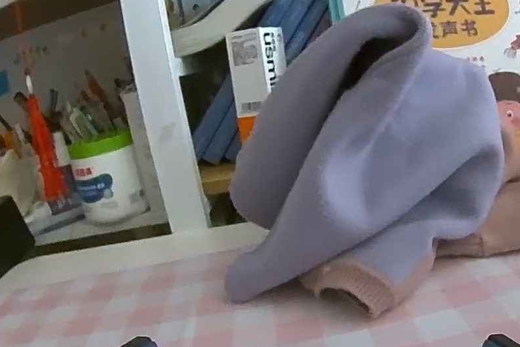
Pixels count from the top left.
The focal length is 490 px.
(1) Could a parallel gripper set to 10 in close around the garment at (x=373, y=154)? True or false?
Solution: true
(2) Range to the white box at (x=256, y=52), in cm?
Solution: 45.6 cm
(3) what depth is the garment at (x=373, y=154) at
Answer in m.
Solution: 0.301 m
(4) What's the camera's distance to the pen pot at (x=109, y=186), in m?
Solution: 0.524 m
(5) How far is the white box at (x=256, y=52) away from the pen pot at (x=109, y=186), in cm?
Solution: 22.7 cm
